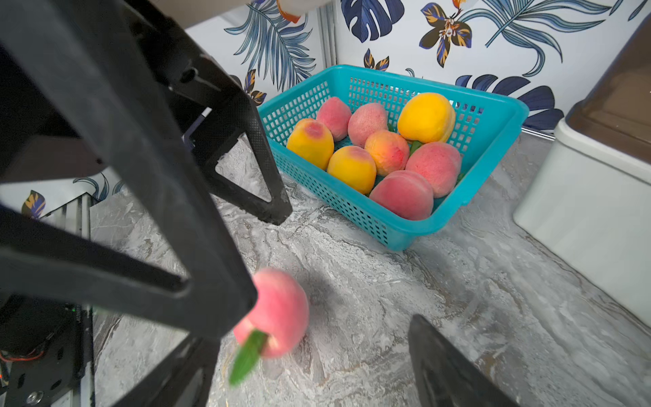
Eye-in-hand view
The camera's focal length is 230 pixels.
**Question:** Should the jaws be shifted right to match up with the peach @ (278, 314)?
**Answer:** No.

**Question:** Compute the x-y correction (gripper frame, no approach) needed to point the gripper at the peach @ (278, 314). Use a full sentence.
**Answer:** The in-plane displacement from the gripper axis to the peach @ (278, 314) amounts to 0.033 metres to the left and 0.085 metres down.

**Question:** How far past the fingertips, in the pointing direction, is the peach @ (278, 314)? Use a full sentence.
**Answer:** The forward distance from the fingertips along the gripper's pointing direction to the peach @ (278, 314) is 0.074 metres.

